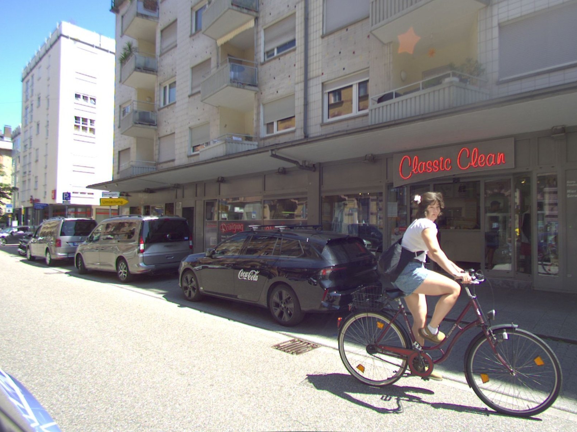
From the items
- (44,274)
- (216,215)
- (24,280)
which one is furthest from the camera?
(216,215)

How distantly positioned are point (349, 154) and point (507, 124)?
4236mm

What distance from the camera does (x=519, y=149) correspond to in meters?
7.71

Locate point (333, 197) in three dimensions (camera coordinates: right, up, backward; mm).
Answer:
(1493, 598, -11830)

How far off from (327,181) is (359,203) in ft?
4.17

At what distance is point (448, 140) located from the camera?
28.3ft

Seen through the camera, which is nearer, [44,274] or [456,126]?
[456,126]

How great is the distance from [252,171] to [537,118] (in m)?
9.34

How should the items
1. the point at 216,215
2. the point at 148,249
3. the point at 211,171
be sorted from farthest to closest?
the point at 216,215 → the point at 211,171 → the point at 148,249

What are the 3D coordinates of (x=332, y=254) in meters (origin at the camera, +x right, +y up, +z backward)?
(0.65, -0.54, -5.22)

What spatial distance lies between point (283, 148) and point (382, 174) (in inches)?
115

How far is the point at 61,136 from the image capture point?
3251cm

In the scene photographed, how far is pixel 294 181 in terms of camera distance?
41.4ft

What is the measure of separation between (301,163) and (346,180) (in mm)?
1799

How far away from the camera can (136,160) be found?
2053 centimetres

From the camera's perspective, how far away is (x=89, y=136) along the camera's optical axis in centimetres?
3415

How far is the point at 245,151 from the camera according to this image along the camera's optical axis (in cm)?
1296

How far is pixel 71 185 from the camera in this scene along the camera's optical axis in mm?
32922

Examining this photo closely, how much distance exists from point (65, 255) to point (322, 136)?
10.7 meters

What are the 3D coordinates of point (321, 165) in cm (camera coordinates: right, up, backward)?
(108, 159, -1161)

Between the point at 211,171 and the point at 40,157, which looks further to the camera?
the point at 40,157

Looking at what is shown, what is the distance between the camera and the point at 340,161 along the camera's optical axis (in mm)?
11169

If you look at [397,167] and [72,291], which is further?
[397,167]
